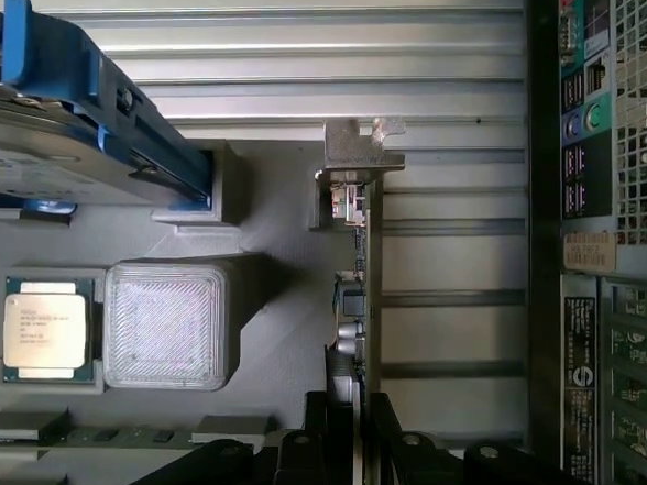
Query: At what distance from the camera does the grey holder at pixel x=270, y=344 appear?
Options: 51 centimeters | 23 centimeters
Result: 23 centimeters
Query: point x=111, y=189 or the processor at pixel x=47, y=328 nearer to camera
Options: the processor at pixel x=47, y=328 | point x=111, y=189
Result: point x=111, y=189
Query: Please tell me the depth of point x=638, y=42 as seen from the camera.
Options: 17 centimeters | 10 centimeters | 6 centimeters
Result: 17 centimeters
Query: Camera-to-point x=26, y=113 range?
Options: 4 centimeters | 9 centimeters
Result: 9 centimeters
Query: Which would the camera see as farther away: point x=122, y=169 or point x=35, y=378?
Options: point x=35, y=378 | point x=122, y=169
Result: point x=35, y=378
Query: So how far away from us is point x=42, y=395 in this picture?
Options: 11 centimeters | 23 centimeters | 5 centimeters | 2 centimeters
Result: 23 centimeters
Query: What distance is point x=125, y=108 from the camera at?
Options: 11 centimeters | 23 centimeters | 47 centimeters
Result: 11 centimeters
